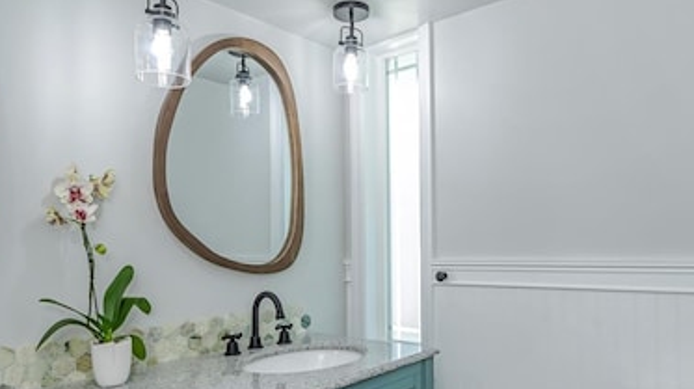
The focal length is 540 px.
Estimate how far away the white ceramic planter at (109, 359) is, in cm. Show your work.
Endpoints: (111, 341), (111, 388)
Actual span ≈ 12.5 cm
Span in the image = 388 - 341 = 47 px
Depth = focal length × actual span / span in the image = 540 × 12.5 / 47 = 143.6 cm
